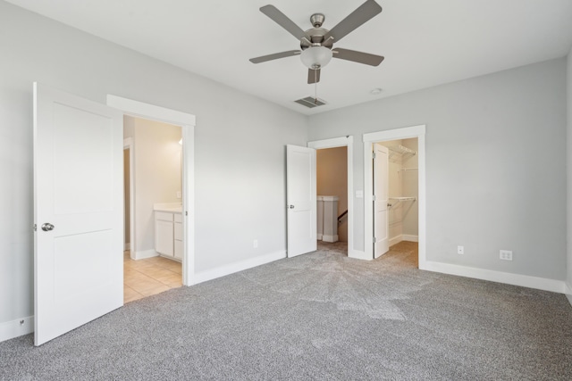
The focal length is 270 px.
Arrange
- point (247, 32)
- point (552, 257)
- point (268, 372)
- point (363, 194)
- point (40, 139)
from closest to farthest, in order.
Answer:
point (268, 372) → point (40, 139) → point (247, 32) → point (552, 257) → point (363, 194)

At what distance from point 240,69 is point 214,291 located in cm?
274

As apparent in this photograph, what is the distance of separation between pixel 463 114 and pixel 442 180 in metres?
0.94

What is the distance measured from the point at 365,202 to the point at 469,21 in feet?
9.24

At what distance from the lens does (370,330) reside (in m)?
2.29

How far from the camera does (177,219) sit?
4.30 m

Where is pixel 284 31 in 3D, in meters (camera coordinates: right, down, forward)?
(-0.01, -1.51, 2.54)

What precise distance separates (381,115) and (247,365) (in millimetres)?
4011

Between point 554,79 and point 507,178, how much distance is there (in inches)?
47.8

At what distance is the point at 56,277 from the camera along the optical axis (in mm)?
2207

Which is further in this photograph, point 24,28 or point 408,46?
point 408,46

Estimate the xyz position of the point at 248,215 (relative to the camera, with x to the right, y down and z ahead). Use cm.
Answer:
(-59, 39, 419)

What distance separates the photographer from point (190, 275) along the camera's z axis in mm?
3383

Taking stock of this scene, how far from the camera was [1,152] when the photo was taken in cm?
213

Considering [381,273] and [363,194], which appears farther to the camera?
[363,194]

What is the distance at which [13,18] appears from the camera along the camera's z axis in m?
2.20

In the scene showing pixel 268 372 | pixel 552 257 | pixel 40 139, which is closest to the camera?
pixel 268 372

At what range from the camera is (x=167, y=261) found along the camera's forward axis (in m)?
4.52

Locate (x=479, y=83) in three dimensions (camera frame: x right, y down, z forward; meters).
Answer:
(2.58, -1.43, 3.58)

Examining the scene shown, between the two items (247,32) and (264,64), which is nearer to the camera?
(247,32)

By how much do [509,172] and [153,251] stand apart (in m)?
5.60

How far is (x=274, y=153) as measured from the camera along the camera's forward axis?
184 inches

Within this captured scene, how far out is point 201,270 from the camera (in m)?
3.52
